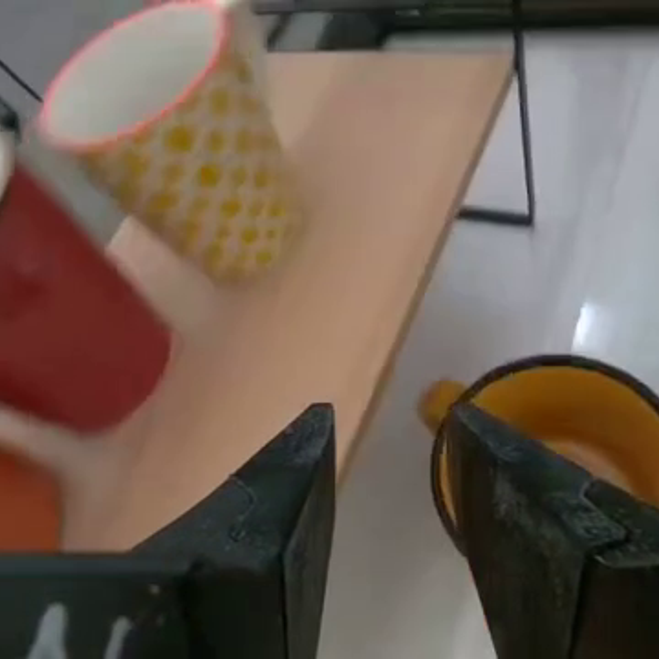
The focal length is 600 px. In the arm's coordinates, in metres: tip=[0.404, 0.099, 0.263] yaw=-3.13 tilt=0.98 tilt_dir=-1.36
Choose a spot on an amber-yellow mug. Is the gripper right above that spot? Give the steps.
Amber-yellow mug: at (575, 403)
Spot straight below the gripper: (506, 636)
Gap right in the image ≈ 0.054 m
Gap up in the image ≈ 0.094 m
Image right, in the arm's axes = (cos(yaw), sin(yaw)) = (cos(-3.13), sin(-3.13)) = (-1.000, -0.012)
Image up, in the arm's axes = (-sin(yaw), cos(yaw)) = (0.012, -1.000)
Move = gap right × image right + gap up × image up = 0.054 × (-1.000, -0.012) + 0.094 × (0.012, -1.000) = (-0.053, -0.095) m
Target = tip + move = (0.404, 0.099) + (-0.053, -0.095) = (0.351, 0.004) m
Distance to move = √((-0.053)² + (-0.095)²) = 0.109 m
Lined up (within 0.02 m)? 0.109 ≥ 0.02, so no
